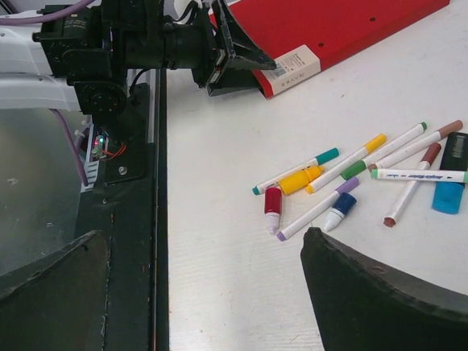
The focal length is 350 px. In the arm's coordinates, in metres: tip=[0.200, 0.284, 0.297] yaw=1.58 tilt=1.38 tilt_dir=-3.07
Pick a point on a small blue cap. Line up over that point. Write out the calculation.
Small blue cap: at (449, 191)
Spot straight below the gripper: (278, 326)
Gap right in the picture: about 0.201 m
Gap up in the picture: about 0.131 m
Picture right, in the arm's axes = (cos(yaw), sin(yaw)) = (cos(1.58), sin(1.58)) = (-0.009, 1.000)
Picture up, in the arm's axes = (-sin(yaw), cos(yaw)) = (-1.000, -0.009)
Move = gap right * picture right + gap up * picture up = 0.201 * (-0.009, 1.000) + 0.131 * (-1.000, -0.009) = (-0.133, 0.200) m
Target = tip + move = (0.200, 0.284) + (-0.133, 0.200) = (0.067, 0.484) m
Distance to move = sqrt((-0.133)^2 + 0.200^2) = 0.240 m
Lined up already (within 0.02 m)? 0.240 >= 0.02, so no
